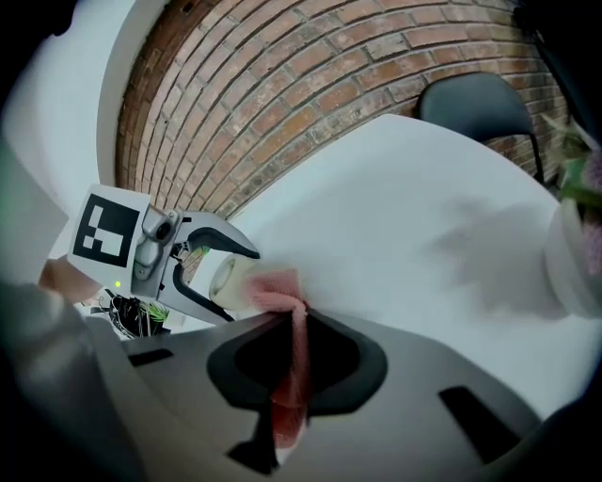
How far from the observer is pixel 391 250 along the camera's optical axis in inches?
3.87

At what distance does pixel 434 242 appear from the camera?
7.8 cm

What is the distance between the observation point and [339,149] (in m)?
0.295

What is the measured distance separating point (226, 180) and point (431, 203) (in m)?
0.566

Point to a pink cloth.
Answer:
(299,356)

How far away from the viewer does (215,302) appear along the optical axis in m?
0.144

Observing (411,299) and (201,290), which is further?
(201,290)

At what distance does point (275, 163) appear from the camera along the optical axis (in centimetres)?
41.3

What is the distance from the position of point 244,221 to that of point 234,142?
25.0 cm

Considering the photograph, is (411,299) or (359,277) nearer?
(411,299)

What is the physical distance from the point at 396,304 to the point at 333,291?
0.161 ft

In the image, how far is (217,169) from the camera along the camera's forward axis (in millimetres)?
434

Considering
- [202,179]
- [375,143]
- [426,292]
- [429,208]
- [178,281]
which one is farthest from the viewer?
[202,179]

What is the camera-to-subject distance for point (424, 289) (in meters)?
0.068

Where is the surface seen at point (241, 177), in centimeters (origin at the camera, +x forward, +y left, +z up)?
(45.5, 21.2, 21.2)

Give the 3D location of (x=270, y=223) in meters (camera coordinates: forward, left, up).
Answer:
(0.279, 0.062, 0.028)

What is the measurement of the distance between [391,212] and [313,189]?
0.520ft

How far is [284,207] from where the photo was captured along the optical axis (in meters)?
0.282
